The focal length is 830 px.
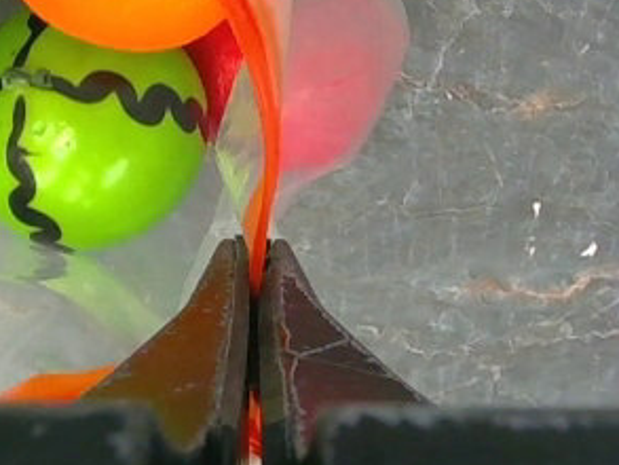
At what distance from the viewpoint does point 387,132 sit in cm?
39.4

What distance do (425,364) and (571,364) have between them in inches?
3.79

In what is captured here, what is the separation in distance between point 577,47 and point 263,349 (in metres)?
0.365

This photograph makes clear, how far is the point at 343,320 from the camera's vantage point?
0.422m

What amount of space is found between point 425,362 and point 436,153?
0.116 metres

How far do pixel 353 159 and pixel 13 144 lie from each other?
0.191 m

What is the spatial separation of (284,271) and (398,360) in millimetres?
325

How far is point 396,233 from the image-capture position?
41.6cm

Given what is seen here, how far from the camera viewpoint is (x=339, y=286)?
0.415 metres

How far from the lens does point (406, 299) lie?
43.2 centimetres

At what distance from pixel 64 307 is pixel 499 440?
35.2 centimetres

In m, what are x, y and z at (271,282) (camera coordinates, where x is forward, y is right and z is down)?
(0.123, -0.006, 0.007)

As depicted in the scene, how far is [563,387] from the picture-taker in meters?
0.494

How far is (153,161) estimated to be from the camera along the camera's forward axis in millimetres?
252

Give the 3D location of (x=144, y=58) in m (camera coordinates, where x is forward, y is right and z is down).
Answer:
(0.248, -0.051, -0.054)

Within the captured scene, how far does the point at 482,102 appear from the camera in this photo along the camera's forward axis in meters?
0.408

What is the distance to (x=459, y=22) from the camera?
0.387 m

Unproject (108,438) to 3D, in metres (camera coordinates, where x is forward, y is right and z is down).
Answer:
(0.035, -0.008, 0.009)
